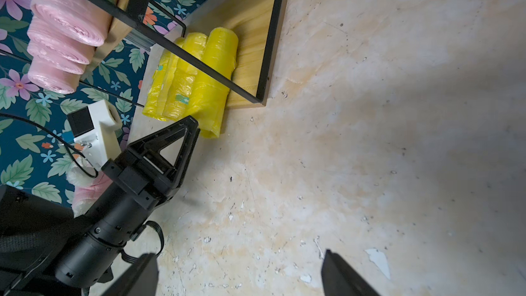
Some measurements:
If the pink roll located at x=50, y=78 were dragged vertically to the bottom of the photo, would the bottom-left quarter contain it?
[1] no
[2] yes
[2]
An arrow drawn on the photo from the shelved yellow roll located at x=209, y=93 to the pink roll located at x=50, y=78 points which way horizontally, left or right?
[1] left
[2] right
[1]
